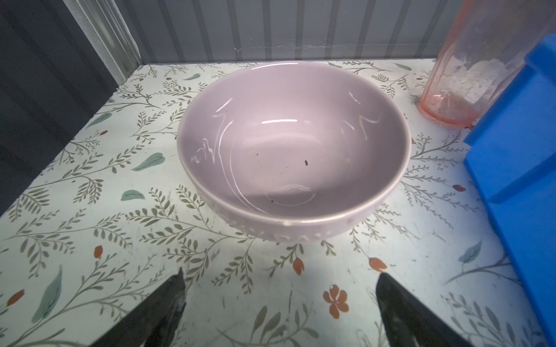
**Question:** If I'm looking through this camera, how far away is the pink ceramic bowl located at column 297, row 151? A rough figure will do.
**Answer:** 20 centimetres

